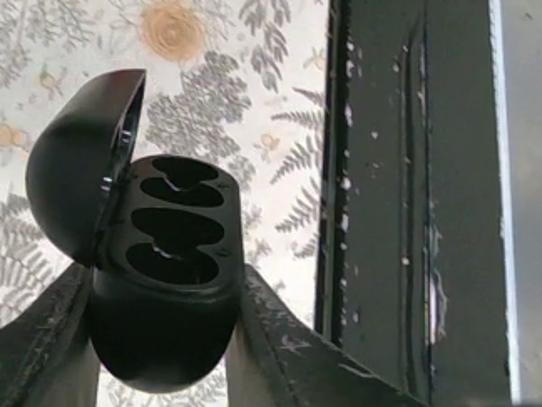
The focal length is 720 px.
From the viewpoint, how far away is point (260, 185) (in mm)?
444

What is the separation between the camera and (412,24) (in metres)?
0.530

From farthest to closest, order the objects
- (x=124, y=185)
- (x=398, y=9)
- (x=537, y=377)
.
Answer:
(x=398, y=9), (x=537, y=377), (x=124, y=185)

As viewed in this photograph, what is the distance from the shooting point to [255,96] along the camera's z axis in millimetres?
461

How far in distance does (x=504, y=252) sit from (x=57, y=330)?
1.467 ft

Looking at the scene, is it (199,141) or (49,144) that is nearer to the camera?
(49,144)

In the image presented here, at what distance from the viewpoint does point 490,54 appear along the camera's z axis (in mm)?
553

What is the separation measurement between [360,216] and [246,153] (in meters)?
0.084

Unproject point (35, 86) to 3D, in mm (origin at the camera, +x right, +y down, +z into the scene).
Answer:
(-136, -68, 399)

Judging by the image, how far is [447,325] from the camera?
47.0 cm

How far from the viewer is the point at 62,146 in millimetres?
104

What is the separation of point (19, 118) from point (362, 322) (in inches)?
9.28

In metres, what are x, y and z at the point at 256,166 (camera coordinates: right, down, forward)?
(-0.010, -0.023, 0.447)

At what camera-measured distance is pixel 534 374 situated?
48.9cm

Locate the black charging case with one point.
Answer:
(176, 218)

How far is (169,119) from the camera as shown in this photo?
430 millimetres

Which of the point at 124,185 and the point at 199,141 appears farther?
the point at 199,141

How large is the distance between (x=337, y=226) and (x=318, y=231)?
1.6cm
